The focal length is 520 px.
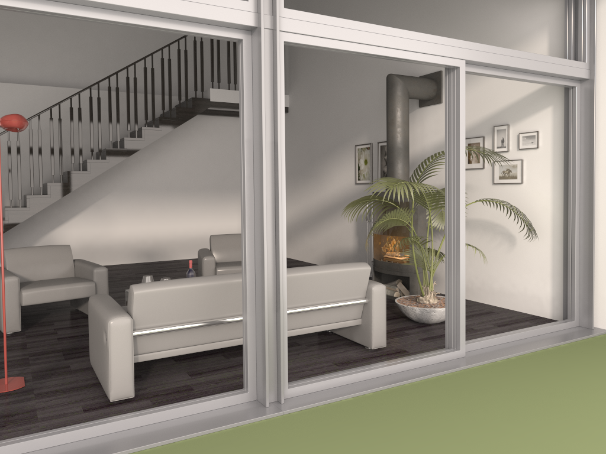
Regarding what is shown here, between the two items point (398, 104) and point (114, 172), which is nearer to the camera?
point (398, 104)

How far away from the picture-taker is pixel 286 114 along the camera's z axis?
31.8 feet

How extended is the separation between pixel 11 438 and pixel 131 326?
0.81 meters

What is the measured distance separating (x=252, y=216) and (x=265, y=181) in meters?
0.24

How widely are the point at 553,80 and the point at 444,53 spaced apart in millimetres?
1356

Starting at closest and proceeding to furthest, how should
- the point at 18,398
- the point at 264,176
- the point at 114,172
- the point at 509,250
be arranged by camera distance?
the point at 264,176, the point at 18,398, the point at 509,250, the point at 114,172

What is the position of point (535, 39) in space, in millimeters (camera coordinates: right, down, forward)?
(2279, -1644, 5146)

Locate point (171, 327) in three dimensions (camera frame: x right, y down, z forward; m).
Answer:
(-0.84, 0.77, 3.34)

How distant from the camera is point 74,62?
31.6ft

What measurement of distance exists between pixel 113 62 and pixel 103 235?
3379 millimetres

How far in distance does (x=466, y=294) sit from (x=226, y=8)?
4.39 metres

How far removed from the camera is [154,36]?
33.9 feet

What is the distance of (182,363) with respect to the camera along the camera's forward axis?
12.8ft

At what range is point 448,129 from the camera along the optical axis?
3.92m

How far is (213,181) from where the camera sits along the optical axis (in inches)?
392

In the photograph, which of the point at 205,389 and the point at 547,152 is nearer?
the point at 205,389

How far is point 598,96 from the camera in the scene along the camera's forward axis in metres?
4.62

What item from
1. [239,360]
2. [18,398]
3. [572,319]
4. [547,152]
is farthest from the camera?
[547,152]

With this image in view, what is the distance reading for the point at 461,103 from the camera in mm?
3835

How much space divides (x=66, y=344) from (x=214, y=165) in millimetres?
5895

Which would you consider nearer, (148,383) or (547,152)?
(148,383)

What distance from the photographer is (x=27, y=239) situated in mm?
8439

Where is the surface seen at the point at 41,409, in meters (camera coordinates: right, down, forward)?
(-1.54, 1.20, 3.10)
